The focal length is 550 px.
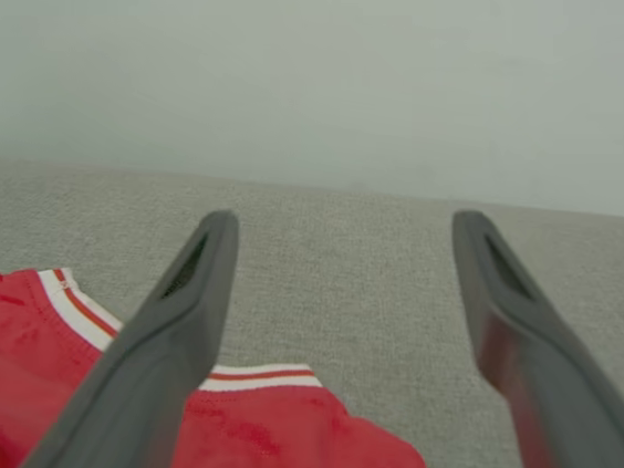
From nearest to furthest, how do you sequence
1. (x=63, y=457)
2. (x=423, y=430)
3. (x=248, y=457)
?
(x=63, y=457) < (x=248, y=457) < (x=423, y=430)

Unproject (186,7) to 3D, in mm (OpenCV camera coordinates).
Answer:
(-127, -230, 533)

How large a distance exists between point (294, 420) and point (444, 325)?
10.7 centimetres

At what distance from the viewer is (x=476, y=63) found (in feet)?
1.74

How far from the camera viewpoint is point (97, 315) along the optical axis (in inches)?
10.49

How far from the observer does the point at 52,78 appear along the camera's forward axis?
589mm

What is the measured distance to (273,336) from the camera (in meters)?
0.27

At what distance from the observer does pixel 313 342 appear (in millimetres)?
265

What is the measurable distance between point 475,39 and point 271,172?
263 millimetres

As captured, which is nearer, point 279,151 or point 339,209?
point 339,209

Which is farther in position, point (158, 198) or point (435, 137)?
point (435, 137)

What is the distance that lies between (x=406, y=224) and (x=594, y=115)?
310 millimetres

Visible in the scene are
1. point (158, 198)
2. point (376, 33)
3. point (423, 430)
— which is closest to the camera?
point (423, 430)

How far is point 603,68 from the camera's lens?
518 mm

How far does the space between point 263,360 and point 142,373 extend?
0.18 m

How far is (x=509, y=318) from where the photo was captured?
8.0 centimetres

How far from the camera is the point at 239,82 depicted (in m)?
0.57

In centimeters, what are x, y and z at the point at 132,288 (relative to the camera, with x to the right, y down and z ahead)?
(-9.5, 2.8, 29.0)

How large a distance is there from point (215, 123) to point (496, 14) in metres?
0.32

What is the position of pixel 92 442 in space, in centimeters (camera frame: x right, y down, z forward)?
(-2.6, 2.5, 6.6)

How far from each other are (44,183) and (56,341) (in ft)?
0.60

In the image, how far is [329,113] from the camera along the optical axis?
57.6cm

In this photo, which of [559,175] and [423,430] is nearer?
[423,430]
